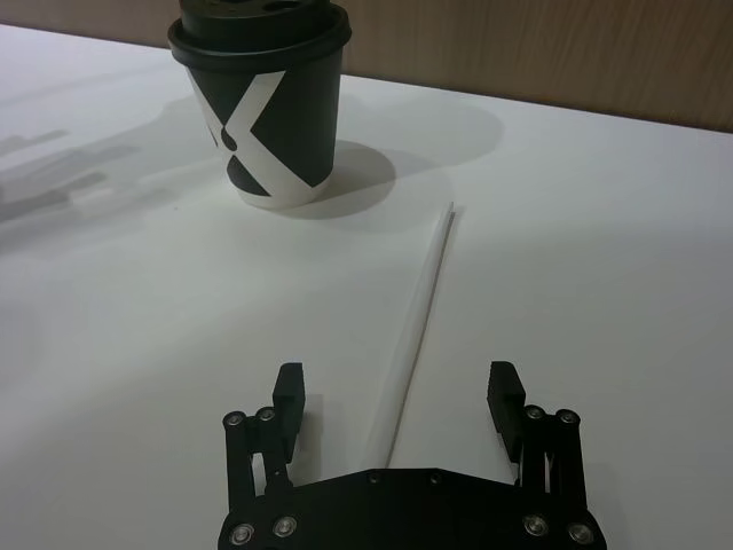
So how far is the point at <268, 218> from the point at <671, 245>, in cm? approx. 23.2 centimeters
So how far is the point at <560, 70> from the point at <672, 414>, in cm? approx. 28.4 centimeters
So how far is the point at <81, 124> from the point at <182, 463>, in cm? approx. 31.2 centimeters
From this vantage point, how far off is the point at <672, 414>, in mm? approx. 181 millimeters
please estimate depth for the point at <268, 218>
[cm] approx. 26.9 centimeters
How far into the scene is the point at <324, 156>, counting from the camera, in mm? approx. 264 millimeters
